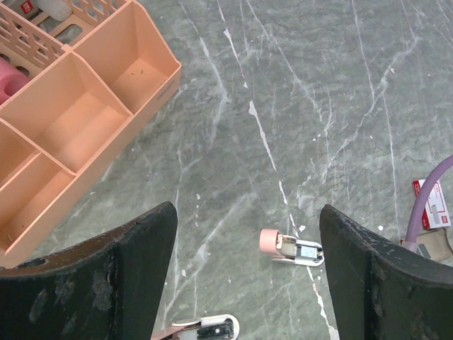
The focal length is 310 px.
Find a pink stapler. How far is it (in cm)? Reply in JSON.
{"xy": [291, 249], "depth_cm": 33.7}
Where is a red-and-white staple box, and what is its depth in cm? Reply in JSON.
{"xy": [432, 206], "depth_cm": 42.0}
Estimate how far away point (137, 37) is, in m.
0.342
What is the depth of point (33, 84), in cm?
24.5
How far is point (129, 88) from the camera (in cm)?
35.9
